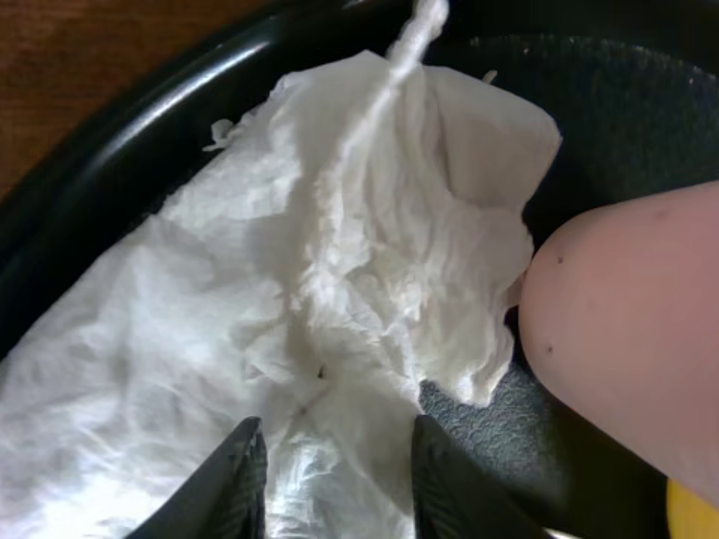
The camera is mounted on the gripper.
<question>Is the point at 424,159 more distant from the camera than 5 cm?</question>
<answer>yep</answer>
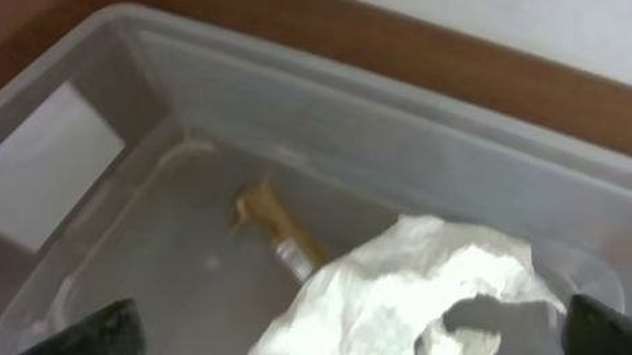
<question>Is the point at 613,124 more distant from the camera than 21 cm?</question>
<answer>yep</answer>
